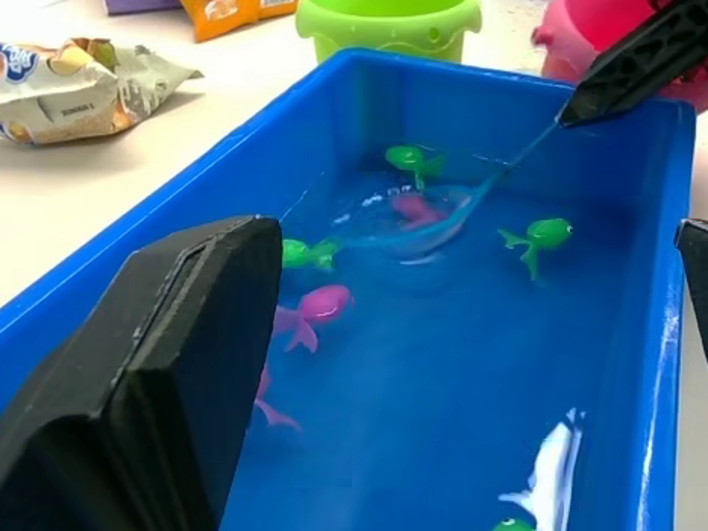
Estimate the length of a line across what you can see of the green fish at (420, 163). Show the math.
Physical size ~ 2.4 cm
Endpoints: (402, 146), (433, 175)
Size in the image = sqrt((433 - 402)**2 + (175 - 146)**2) = 42 px
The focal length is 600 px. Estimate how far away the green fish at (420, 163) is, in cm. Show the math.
Depth = focal length * physical size / size in the image = 600 * 2.4 / 42 = 34.3 cm
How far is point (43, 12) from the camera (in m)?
0.639
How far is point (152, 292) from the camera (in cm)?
6.6
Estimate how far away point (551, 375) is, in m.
0.241
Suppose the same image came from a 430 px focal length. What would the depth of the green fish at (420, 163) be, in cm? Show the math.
Depth = focal length * physical size / size in the image = 430 * 2.4 / 42 = 24.6 cm
